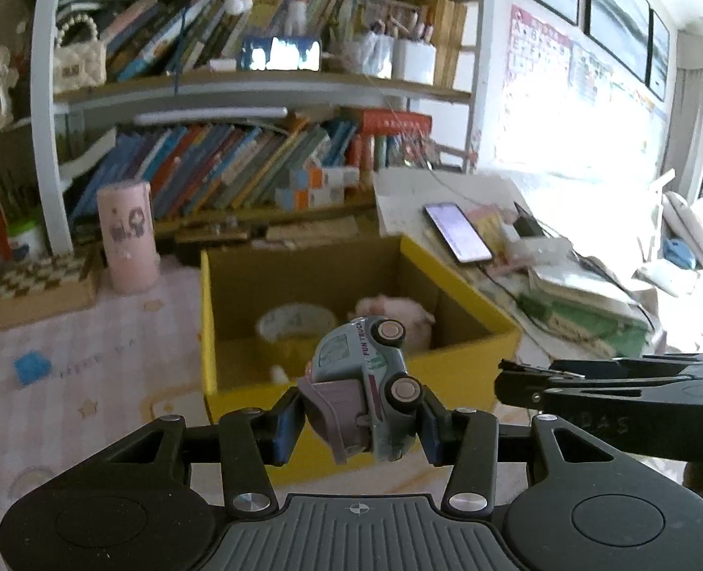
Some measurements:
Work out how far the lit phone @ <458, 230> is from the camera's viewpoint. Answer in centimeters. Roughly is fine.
approximately 64 cm
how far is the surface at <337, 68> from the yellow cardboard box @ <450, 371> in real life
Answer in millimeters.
approximately 644 mm
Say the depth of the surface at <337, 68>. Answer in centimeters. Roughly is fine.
approximately 65 cm
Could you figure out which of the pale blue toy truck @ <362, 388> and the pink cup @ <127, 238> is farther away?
the pink cup
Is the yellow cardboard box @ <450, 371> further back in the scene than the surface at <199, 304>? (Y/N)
N
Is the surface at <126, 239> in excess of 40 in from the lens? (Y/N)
N
